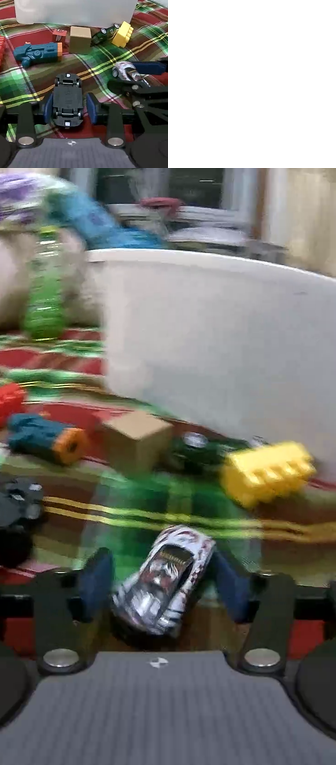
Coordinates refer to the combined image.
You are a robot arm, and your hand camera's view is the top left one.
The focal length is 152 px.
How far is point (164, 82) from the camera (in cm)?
19.4
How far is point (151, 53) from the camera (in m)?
0.237
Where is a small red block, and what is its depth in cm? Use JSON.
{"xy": [59, 35], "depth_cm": 21.1}
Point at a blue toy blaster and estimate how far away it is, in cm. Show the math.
Pixel: (39, 53)
Edge pixels: (14, 58), (62, 47)
Apparent size = √((62 − 14)² + (58 − 47)²) = 49 px
Actual size ≈ 6.1 cm
Distance from the camera = focal length × actual size / apparent size = 152 × 6.1 / 49 = 18.9 cm
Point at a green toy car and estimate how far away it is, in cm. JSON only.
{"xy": [103, 35], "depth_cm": 21.8}
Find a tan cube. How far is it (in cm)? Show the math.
Pixel: (80, 39)
Edge pixels: (79, 54), (81, 27)
Apparent size = √((81 − 79)² + (54 − 27)²) = 27 px
Actual size ≈ 3.9 cm
Distance from the camera = focal length × actual size / apparent size = 152 × 3.9 / 27 = 22.0 cm
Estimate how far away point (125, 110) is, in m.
0.093
